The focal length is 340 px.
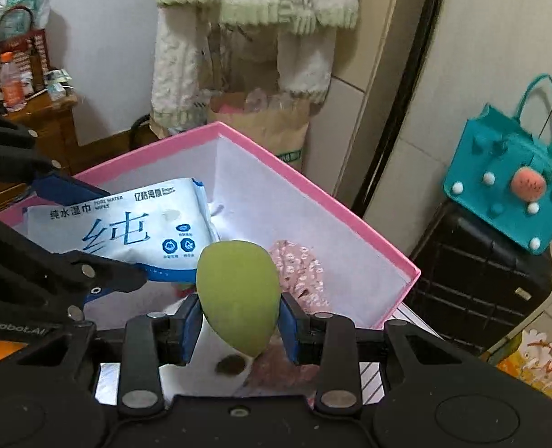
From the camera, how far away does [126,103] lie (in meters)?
1.25

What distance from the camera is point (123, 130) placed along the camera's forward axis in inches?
51.97

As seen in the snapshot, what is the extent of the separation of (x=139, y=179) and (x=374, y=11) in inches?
35.59

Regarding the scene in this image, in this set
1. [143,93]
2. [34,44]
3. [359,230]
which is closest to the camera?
[359,230]

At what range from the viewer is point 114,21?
0.97 meters

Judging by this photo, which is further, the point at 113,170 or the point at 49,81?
the point at 49,81

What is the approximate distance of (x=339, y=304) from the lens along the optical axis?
259 millimetres

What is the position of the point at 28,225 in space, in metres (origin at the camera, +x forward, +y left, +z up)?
(0.158, 0.143, -0.001)

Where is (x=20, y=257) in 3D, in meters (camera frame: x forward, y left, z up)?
(0.097, 0.093, -0.012)

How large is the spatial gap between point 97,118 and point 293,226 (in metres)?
1.26

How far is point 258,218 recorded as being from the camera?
0.953ft

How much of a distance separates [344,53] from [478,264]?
728 mm

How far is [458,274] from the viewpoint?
69.4 centimetres

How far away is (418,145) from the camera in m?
0.84

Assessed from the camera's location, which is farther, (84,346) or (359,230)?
(359,230)

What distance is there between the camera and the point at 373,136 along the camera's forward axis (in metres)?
1.15

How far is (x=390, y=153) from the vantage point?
2.988 feet

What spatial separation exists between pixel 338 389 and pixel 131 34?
1369 mm

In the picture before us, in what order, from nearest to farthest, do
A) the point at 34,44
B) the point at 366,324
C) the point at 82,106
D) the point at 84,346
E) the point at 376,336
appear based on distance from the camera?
the point at 84,346 < the point at 376,336 < the point at 366,324 < the point at 34,44 < the point at 82,106

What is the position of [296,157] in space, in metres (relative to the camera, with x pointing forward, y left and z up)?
(1.070, -0.066, 0.213)

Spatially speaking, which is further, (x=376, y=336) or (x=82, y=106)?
(x=82, y=106)

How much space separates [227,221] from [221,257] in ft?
0.60

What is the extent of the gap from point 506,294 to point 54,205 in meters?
0.82
